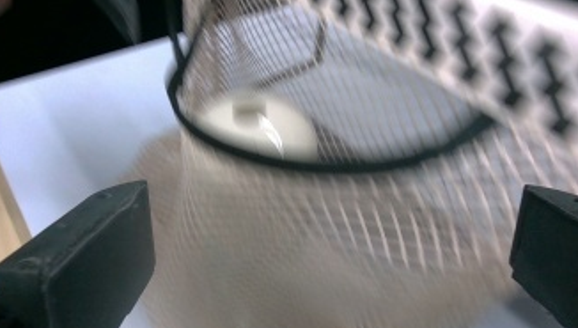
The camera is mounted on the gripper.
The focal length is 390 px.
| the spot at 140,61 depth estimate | 47 cm |
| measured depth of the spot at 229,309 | 26 cm |
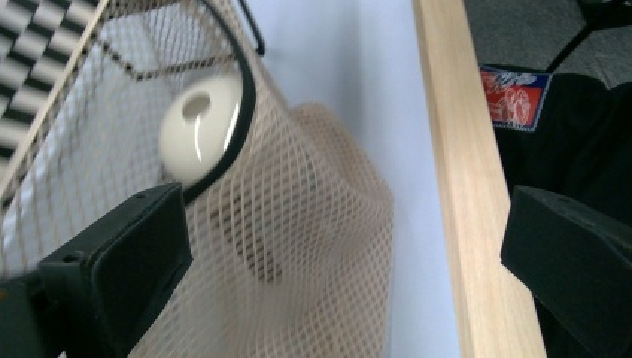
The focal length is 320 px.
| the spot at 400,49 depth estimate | 36 cm |
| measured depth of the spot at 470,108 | 32 cm |
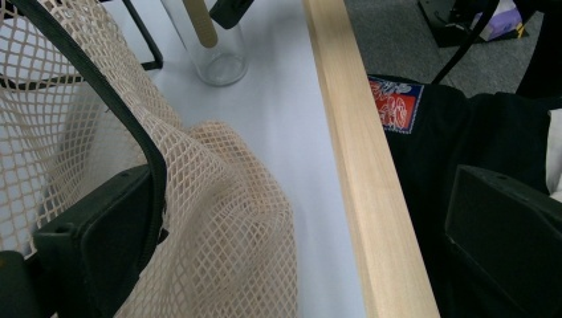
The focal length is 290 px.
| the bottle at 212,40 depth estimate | 27 cm |
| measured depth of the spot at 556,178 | 28 cm |
